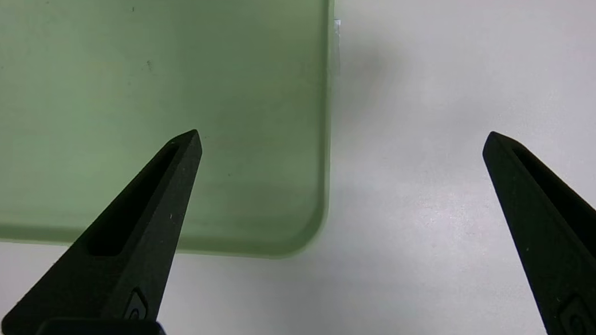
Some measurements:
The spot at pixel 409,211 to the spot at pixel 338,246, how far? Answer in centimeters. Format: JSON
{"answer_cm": 5.0}
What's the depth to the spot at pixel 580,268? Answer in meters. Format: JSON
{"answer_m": 0.076}
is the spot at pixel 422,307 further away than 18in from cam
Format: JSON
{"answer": false}
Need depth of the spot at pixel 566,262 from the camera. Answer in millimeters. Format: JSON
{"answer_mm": 80}
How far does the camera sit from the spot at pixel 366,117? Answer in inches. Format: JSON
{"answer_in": 8.7}
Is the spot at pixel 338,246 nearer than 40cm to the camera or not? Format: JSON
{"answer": true}
